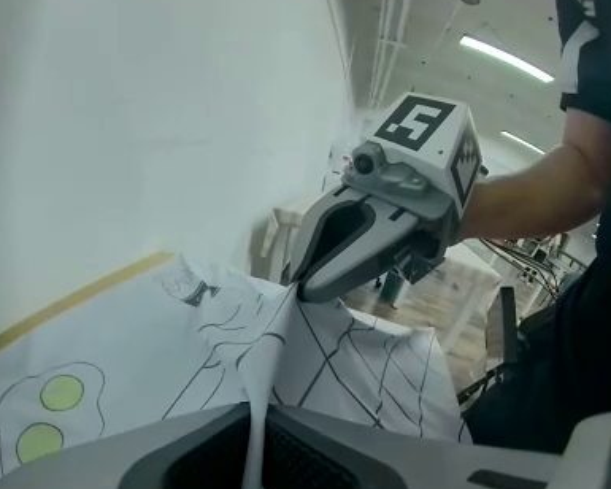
Question: Estimate how far from the lens the surface at <294, 102> is. Tell me briefly.
Answer: 1225 mm, roughly.

Question: Next: the surface at <446, 194> or the surface at <38, 264>, which is closer to the camera? Answer in a sentence.
Answer: The surface at <446, 194> is nearer.

Question: For the log: distance between the surface at <372, 410> and the pale wall @ <62, 116>? Tell me briefly.
Answer: Roughly 554 mm.

